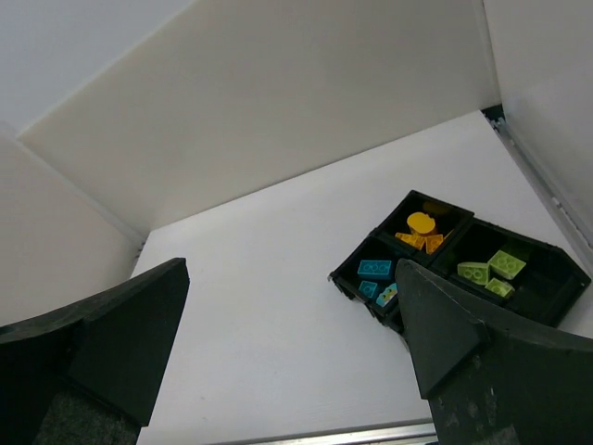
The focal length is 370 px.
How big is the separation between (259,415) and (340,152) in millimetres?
691

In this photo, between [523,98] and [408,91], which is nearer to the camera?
[523,98]

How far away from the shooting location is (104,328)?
8.8 centimetres

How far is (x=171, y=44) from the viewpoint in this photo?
2.727ft

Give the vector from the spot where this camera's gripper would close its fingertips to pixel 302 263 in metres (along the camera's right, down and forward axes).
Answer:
(0.001, 0.081, 0.687)

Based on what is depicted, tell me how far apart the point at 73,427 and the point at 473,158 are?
87.8cm

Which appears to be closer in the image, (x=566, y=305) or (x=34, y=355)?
(x=34, y=355)

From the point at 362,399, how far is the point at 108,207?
3.376ft

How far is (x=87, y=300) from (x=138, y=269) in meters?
1.144

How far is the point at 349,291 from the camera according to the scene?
68.8 cm

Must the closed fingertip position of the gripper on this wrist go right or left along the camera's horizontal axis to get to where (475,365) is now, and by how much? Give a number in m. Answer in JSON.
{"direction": "right", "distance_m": 0.044}

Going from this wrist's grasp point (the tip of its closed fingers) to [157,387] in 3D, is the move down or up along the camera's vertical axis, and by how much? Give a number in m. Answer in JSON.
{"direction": "down", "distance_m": 0.037}

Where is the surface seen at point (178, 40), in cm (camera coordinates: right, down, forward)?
(-28.9, -41.0, 82.4)

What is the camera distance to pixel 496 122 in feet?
3.001

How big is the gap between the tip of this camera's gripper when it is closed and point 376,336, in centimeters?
53.9

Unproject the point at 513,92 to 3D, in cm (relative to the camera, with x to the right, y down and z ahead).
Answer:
(45.4, -27.7, 78.1)

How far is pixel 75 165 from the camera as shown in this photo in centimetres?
108.6

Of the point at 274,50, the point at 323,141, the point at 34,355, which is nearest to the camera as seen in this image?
the point at 34,355

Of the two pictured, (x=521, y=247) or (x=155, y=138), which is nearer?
(x=521, y=247)

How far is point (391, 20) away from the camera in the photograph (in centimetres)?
78.7

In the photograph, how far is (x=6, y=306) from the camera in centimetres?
85.6

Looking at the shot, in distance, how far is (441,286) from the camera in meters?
0.108

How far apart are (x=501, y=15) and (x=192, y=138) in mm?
777

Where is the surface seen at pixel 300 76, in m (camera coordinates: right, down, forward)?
(-0.010, -0.348, 0.880)

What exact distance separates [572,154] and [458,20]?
1.278ft

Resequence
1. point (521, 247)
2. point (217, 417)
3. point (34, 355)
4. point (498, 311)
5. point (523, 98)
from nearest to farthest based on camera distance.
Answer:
point (34, 355) < point (498, 311) < point (521, 247) < point (217, 417) < point (523, 98)

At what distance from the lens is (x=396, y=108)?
93.5cm
